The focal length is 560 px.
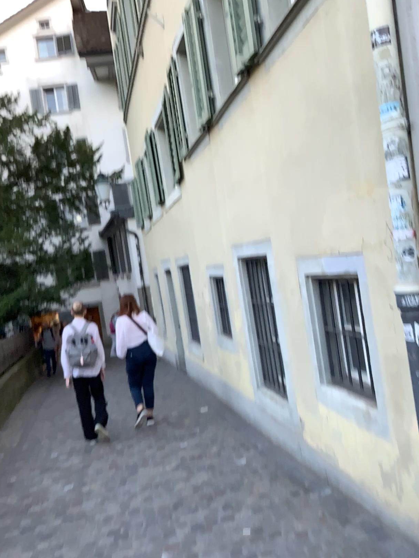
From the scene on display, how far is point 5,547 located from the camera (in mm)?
3855

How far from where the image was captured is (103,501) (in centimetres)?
439

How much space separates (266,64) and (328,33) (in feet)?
3.32

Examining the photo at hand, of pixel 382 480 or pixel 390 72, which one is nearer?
pixel 390 72

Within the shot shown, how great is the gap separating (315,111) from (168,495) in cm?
296

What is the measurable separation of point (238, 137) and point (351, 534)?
323 centimetres

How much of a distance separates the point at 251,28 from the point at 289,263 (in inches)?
67.0

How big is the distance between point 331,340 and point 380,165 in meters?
1.52

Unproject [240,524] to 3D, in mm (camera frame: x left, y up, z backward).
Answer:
(-198, -1548, -3463)

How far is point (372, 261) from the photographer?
113 inches

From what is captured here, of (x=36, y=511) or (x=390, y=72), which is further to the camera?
(x=36, y=511)

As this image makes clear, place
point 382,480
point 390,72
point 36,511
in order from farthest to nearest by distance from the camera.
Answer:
point 36,511, point 382,480, point 390,72

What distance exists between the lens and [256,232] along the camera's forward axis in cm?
474

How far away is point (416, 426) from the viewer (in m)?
2.41

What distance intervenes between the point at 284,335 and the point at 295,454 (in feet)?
3.22

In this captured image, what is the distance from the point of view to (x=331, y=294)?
12.0 feet

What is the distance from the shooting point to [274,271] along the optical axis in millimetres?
4439

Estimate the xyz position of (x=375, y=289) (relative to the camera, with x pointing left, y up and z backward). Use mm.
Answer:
(-862, -54, -2884)

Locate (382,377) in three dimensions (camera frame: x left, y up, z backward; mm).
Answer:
(-930, -526, -2958)

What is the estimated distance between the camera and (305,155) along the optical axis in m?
3.47

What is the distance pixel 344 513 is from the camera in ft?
11.0

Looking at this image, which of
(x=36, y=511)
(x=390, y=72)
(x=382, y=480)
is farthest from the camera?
(x=36, y=511)
